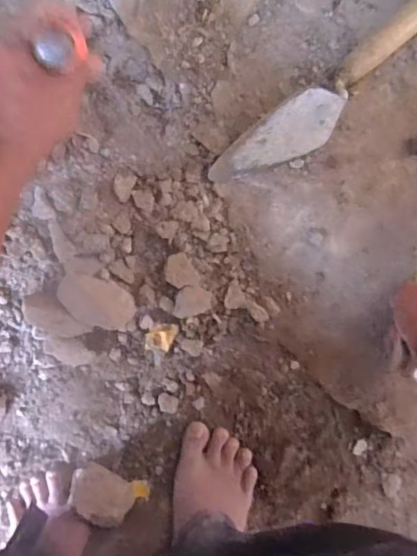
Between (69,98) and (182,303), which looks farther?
(182,303)

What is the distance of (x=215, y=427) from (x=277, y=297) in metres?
0.18

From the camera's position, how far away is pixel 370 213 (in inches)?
22.47

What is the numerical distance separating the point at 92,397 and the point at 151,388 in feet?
0.24

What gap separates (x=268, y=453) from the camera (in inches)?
23.95

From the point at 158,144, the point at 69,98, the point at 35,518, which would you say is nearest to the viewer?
the point at 69,98

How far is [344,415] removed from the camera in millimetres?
591

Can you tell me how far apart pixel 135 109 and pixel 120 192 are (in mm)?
98

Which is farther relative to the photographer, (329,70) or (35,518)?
(329,70)

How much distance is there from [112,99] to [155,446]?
42.0 cm

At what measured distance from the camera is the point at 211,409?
0.60m

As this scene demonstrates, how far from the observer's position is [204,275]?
58.0cm

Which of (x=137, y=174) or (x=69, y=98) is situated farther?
(x=137, y=174)

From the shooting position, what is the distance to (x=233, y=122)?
21.24 inches

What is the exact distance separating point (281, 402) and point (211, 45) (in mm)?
418

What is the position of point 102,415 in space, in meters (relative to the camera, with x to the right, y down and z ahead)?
(-0.132, 0.170, 0.596)

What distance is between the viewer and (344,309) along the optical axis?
579 mm

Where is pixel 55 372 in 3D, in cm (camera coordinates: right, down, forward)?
(-18.8, 11.6, 58.7)

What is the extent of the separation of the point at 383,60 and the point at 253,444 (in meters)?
0.47

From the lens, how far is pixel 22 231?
1.735 feet

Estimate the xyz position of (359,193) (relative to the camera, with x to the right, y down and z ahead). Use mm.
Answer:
(172, -97, 569)

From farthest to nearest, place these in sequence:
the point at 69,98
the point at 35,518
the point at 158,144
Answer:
the point at 158,144
the point at 35,518
the point at 69,98

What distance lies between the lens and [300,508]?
61.7cm
